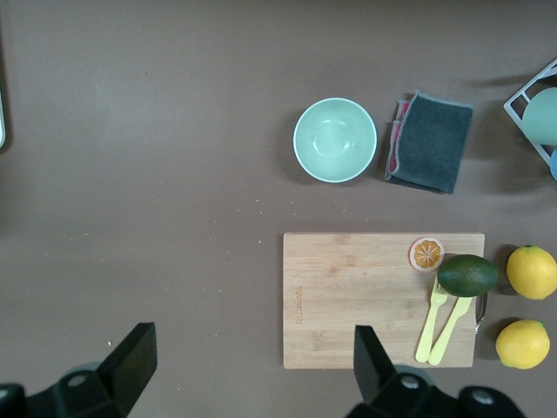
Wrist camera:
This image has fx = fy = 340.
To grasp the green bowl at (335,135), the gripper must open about 11.9 cm.
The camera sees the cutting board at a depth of 55.8 cm.
